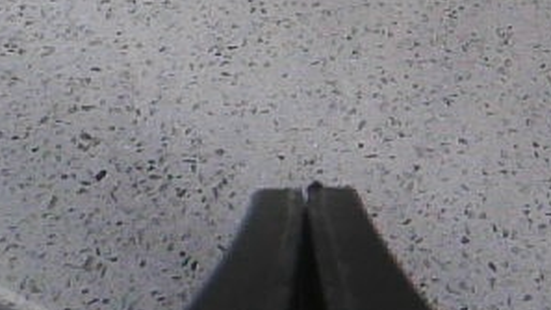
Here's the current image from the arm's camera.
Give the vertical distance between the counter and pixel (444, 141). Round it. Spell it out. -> zero centimetres
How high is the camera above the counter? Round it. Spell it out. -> twenty-three centimetres
